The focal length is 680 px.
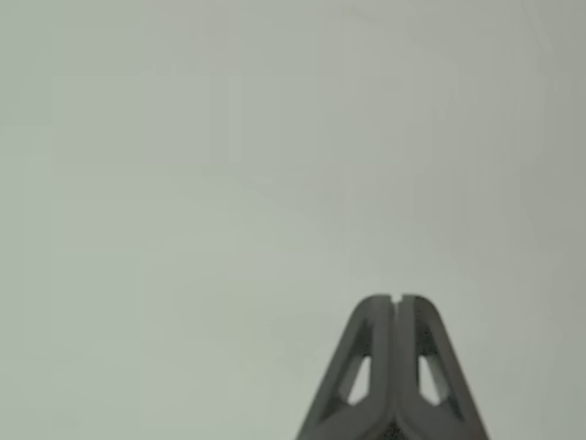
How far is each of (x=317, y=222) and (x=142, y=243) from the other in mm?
175

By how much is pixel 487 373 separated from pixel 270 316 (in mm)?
250

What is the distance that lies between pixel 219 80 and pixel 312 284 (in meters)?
0.221

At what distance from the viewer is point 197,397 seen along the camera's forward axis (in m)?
0.770

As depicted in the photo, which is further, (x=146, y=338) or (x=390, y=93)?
(x=146, y=338)

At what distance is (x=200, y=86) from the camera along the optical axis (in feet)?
2.065

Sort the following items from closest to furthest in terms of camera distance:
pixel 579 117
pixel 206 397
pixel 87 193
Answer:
pixel 579 117 < pixel 87 193 < pixel 206 397

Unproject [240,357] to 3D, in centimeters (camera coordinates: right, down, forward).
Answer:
(-5.8, 15.2, 74.4)

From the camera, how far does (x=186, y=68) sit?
62.5 cm

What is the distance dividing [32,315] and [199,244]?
0.198 metres

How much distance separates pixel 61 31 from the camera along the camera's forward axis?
0.622 meters

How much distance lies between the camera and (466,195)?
2.117 feet

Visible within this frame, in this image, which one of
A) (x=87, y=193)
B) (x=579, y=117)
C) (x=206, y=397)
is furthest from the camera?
(x=206, y=397)

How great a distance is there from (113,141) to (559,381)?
1.751ft

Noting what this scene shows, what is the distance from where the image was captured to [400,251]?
67.5 centimetres

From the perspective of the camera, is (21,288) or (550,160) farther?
(21,288)

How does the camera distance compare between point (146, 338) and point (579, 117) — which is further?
point (146, 338)

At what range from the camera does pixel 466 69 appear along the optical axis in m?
0.598

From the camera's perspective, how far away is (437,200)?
649 mm

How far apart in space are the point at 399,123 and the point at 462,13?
11.1 cm

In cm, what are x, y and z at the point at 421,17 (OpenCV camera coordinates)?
(11.1, -17.5, 58.5)

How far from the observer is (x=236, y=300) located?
715mm

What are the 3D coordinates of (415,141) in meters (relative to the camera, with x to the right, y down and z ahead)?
(0.114, -0.074, 0.629)
